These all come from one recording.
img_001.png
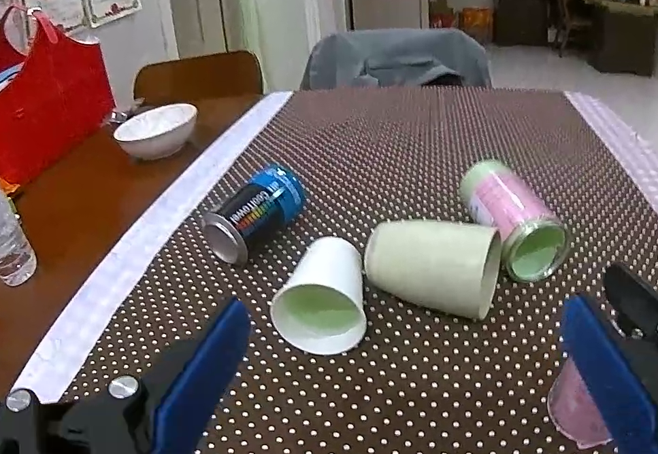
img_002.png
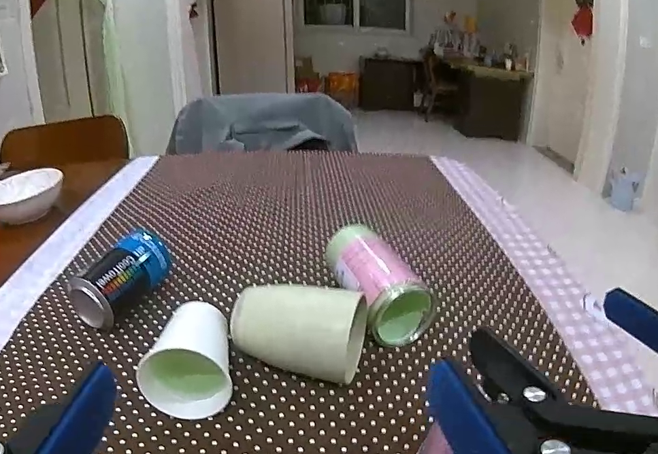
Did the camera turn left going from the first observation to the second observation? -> no
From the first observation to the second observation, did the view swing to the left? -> no
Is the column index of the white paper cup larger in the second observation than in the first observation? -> no
